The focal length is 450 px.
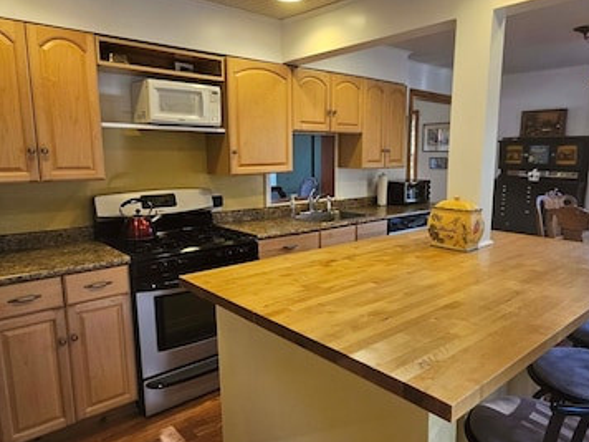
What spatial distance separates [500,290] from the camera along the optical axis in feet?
4.37

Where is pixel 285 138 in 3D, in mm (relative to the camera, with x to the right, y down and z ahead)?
(-51, -583, 3187)

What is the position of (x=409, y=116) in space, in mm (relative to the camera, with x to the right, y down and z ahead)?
(1143, -1022, 4325)

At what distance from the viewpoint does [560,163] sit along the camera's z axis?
435cm

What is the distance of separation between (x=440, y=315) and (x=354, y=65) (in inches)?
112

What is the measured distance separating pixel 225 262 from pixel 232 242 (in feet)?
0.40

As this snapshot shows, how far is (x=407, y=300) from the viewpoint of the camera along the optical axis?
49.5 inches

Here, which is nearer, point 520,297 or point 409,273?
point 520,297

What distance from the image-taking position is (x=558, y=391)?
51.7 inches

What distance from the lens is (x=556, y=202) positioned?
3.31m

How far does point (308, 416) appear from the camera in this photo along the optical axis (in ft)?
4.19

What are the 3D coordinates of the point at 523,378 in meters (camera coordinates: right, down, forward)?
(0.89, 0.61, 1.66)

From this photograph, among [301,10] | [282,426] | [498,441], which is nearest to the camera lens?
[498,441]

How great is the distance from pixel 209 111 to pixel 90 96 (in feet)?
2.08

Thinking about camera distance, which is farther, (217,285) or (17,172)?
(17,172)

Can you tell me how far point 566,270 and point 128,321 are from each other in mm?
1994

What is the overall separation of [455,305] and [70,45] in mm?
2231

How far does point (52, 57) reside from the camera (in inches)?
91.1

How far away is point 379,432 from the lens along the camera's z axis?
1.07 meters

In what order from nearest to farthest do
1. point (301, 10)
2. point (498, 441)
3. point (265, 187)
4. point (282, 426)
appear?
point (498, 441) → point (282, 426) → point (301, 10) → point (265, 187)

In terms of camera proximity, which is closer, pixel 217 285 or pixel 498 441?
pixel 498 441

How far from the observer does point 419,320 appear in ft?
3.65

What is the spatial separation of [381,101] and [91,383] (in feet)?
9.52
